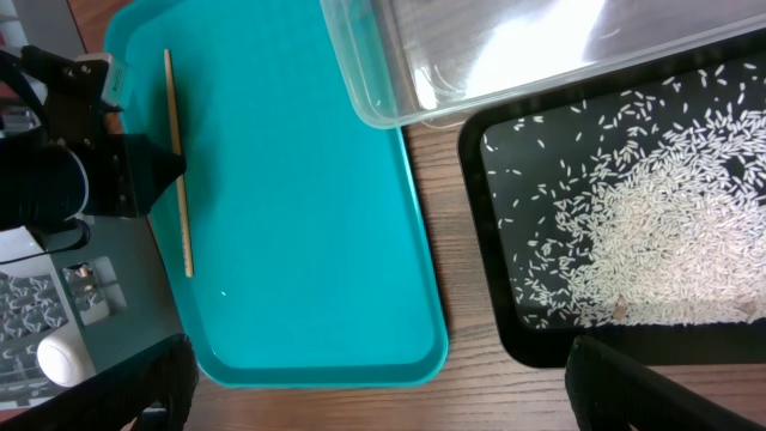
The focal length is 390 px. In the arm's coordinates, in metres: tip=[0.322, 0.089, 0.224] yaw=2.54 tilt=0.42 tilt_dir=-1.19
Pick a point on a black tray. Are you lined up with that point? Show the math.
Black tray: pixel (724, 343)
Going straight down, the gripper lands at: (480, 205)
Error right in the picture ~ 0.164 m
Error up in the picture ~ -0.079 m
Picture right, in the arm's axes = (cos(yaw), sin(yaw)) = (cos(2.54), sin(2.54)) = (-0.824, 0.566)
Picture up, in the arm's axes = (-sin(yaw), cos(yaw)) = (-0.566, -0.824)
Move = error right * picture right + error up * picture up = 0.164 * (-0.824, 0.566) + (-0.079) * (-0.566, -0.824) = (-0.090, 0.158) m
Goal = tip + move = (0.322, 0.089) + (-0.090, 0.158) = (0.232, 0.247) m
Length of the move = sqrt((-0.090)**2 + 0.158**2) = 0.182 m
Lined up (within 0.02 m)? 0.182 >= 0.02, so no
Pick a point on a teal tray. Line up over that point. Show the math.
Teal tray: pixel (309, 309)
Going straight down, the gripper lands at: (480, 205)
Error right in the picture ~ -0.160 m
Error up in the picture ~ -0.117 m
Picture right, in the arm's axes = (cos(yaw), sin(yaw)) = (cos(2.54), sin(2.54)) = (-0.824, 0.566)
Picture up, in the arm's axes = (-sin(yaw), cos(yaw)) = (-0.566, -0.824)
Move = error right * picture right + error up * picture up = -0.160 * (-0.824, 0.566) + (-0.117) * (-0.566, -0.824) = (0.198, 0.006) m
Goal = tip + move = (0.322, 0.089) + (0.198, 0.006) = (0.520, 0.095) m
Length of the move = sqrt(0.198**2 + 0.006**2) = 0.198 m
Lined up to begin with (within 0.02 m)? 0.198 >= 0.02, so no
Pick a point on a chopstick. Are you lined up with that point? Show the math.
Chopstick: pixel (169, 64)
Going straight down, the gripper lands at: (480, 205)
Error right in the picture ~ -0.316 m
Error up in the picture ~ 0.123 m
Picture right, in the arm's axes = (cos(yaw), sin(yaw)) = (cos(2.54), sin(2.54)) = (-0.824, 0.566)
Picture up, in the arm's axes = (-sin(yaw), cos(yaw)) = (-0.566, -0.824)
Move = error right * picture right + error up * picture up = -0.316 * (-0.824, 0.566) + 0.123 * (-0.566, -0.824) = (0.191, -0.280) m
Goal = tip + move = (0.322, 0.089) + (0.191, -0.280) = (0.513, -0.191) m
Length of the move = sqrt(0.191**2 + (-0.280)**2) = 0.339 m
Lined up (within 0.02 m)? 0.339 >= 0.02, so no
